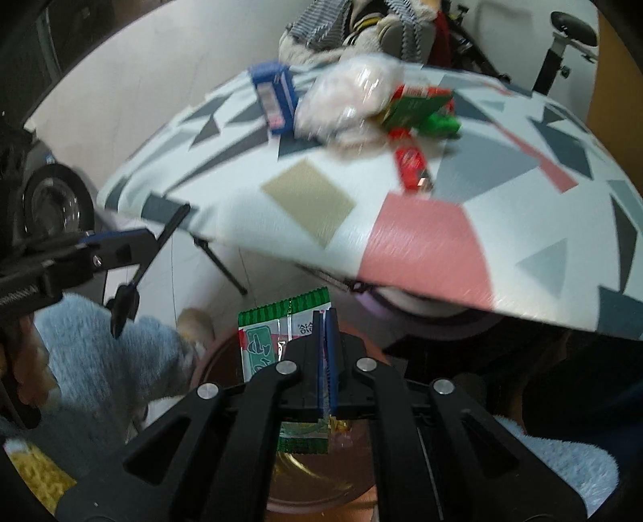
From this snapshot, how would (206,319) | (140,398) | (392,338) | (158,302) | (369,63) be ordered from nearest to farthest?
(369,63) < (140,398) < (392,338) < (206,319) < (158,302)

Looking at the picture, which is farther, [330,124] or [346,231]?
[330,124]

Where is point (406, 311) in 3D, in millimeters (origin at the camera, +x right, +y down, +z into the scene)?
(152, 98, 423)

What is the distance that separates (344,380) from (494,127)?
30.6 centimetres

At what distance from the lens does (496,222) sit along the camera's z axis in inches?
5.40

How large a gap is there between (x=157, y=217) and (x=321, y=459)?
481 mm

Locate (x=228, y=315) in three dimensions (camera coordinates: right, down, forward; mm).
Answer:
(-280, 174, 695)

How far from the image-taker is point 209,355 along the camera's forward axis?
0.276 meters

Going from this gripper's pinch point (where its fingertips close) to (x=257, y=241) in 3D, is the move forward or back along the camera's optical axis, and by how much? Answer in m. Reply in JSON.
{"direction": "forward", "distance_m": 0.044}

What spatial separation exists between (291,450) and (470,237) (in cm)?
16.3

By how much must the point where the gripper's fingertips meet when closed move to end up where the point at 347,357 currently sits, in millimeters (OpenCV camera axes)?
(8, 1, -43)

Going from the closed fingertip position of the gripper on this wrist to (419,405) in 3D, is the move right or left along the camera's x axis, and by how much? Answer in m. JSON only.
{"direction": "right", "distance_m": 0.030}

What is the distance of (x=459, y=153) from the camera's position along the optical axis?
185 millimetres

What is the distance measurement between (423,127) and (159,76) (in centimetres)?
119.1

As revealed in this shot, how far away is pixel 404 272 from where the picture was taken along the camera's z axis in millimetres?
139

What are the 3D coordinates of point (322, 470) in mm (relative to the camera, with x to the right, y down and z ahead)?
(2, 387, 325)

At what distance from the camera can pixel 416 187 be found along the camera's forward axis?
160 mm

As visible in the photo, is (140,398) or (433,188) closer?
(433,188)

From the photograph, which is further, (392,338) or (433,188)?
(392,338)

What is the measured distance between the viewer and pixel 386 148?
0.664ft

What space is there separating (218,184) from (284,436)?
21.7 cm

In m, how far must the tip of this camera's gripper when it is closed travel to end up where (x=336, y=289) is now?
0.551

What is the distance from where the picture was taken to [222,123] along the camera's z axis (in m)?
0.326

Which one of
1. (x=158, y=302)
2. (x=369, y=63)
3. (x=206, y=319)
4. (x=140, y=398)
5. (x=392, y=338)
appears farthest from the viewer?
(x=158, y=302)

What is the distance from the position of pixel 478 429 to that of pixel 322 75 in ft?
0.890

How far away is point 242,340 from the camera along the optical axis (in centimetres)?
14.7

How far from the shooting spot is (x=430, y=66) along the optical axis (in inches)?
15.80
